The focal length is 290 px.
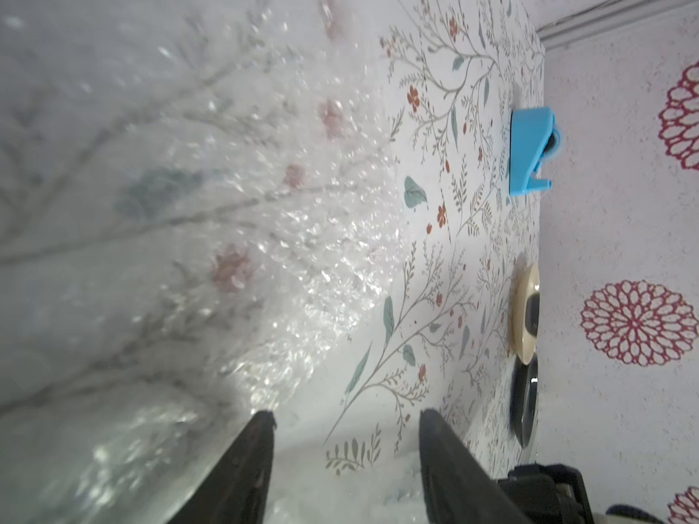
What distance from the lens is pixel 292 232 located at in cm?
10.7

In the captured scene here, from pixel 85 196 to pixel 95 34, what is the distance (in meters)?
0.03

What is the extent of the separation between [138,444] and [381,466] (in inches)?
5.04

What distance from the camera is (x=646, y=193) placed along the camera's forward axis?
518 millimetres

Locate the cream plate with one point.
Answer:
[525, 313]

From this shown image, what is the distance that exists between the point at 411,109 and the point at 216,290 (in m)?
0.14

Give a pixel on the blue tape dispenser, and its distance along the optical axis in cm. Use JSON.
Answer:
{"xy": [529, 149], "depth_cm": 34.4}

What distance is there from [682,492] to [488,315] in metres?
0.68

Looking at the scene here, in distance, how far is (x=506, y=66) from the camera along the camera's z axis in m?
0.30

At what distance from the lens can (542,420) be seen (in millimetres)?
744

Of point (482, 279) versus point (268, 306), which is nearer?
point (268, 306)

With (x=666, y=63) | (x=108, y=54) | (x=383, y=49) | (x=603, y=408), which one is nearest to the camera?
(x=108, y=54)

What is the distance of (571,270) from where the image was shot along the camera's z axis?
619 mm

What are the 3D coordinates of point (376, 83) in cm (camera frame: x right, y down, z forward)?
(1.3, -8.0, 13.9)

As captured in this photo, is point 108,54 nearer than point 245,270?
Yes

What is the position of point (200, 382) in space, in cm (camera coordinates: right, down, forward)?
(-4.2, 3.2, 8.6)

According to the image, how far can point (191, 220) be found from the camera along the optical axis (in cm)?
8.2

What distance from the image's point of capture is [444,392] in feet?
0.73

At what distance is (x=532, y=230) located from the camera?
16.89 inches
